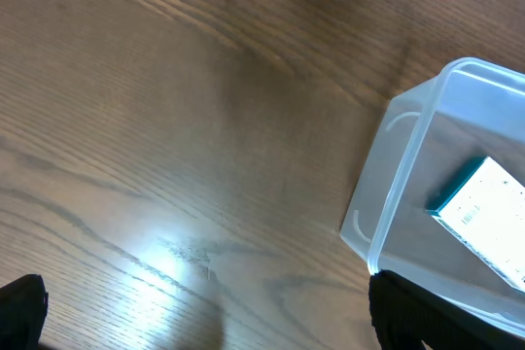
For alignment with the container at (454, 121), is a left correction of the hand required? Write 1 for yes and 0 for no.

0

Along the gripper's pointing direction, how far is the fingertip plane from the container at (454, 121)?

The forward distance from the fingertips along the gripper's axis to the container at (454, 121) is 25.1 cm.

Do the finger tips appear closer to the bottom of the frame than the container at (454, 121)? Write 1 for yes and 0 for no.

1.

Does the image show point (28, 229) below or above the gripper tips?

In the image, point (28, 229) is above the gripper tips.

